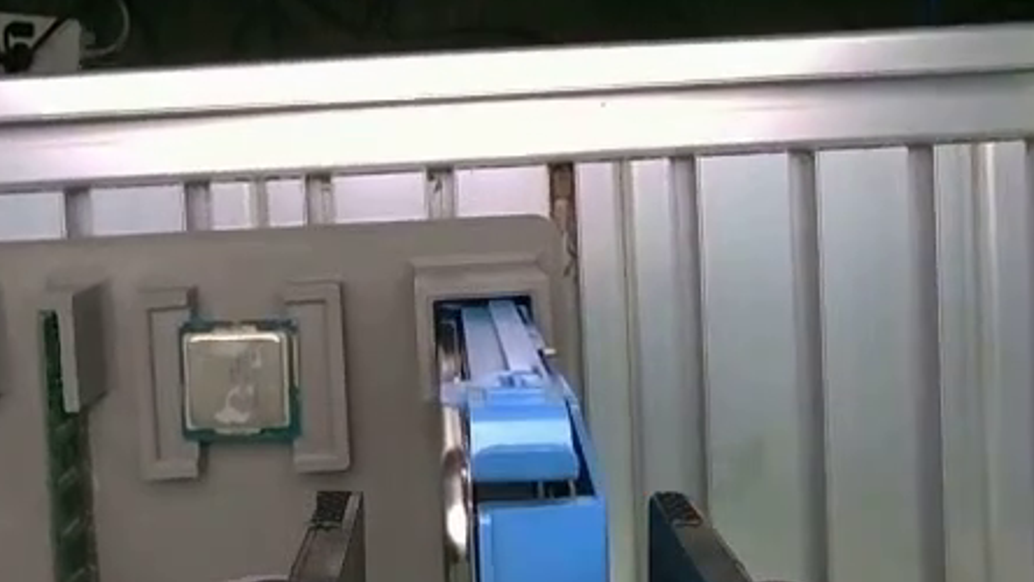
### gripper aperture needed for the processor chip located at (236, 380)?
3.4 centimetres

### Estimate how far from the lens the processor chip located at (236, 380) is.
28.3 centimetres

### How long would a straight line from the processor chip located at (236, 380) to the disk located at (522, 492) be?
15.7 centimetres

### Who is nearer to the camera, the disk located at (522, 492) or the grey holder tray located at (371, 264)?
the disk

